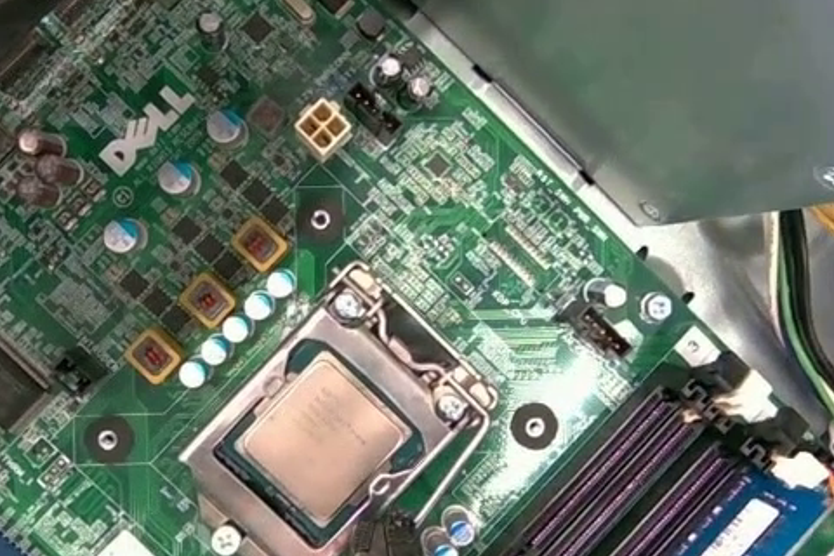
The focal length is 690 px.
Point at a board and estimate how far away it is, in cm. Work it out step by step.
Position in the image: (471, 230)
Opposite edges: (12, 537), (465, 84)
Apparent size = √((465 - 12)² + (537 - 84)²) = 641 px
Physical size ≈ 16.0 cm
Distance from the camera = focal length · physical size / apparent size = 690 · 16.0 / 641 = 17.2 cm
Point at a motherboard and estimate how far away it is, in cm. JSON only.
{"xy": [263, 294], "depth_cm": 16.8}
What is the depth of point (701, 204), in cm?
15.0
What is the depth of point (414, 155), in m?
0.17
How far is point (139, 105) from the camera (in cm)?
17.0
